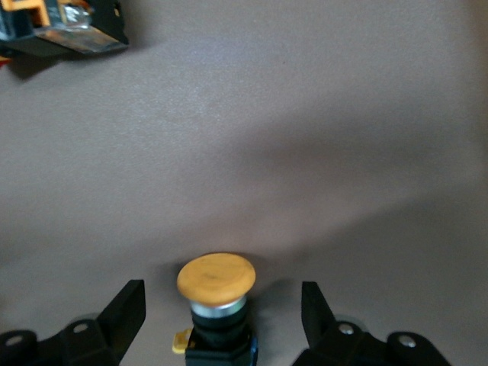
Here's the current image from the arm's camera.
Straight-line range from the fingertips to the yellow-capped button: 26 millimeters.
